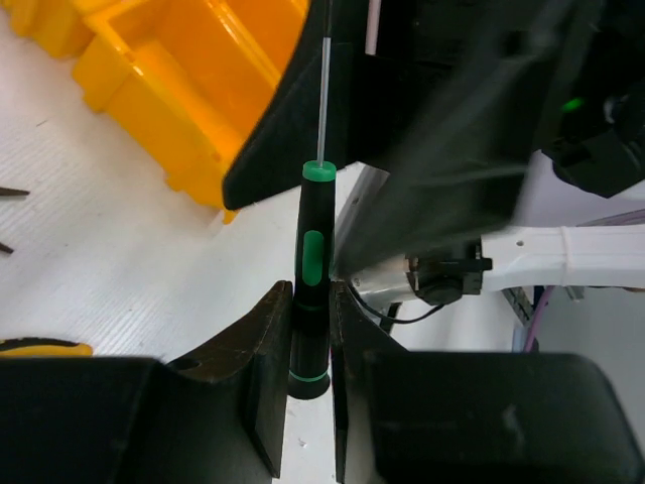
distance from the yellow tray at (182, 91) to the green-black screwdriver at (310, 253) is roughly 329 millimetres
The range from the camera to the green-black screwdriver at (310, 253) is 127 millimetres.
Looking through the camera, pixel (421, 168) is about 119 millimetres away.
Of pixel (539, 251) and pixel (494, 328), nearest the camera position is pixel (539, 251).
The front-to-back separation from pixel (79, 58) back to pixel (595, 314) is 582 millimetres.
